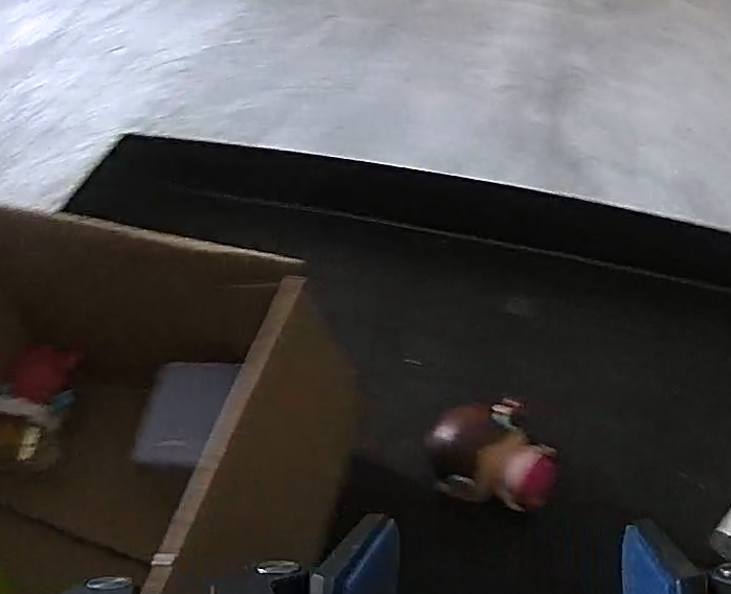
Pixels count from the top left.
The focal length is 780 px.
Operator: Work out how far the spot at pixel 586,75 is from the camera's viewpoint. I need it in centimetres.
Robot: 44 cm
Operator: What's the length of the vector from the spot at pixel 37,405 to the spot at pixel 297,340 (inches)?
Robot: 5 in
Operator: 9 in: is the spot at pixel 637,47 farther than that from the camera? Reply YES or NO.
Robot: YES
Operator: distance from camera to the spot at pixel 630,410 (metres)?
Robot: 0.27 m
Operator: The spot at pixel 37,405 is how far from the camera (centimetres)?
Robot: 27 cm
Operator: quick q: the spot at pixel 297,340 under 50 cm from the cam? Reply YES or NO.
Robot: YES
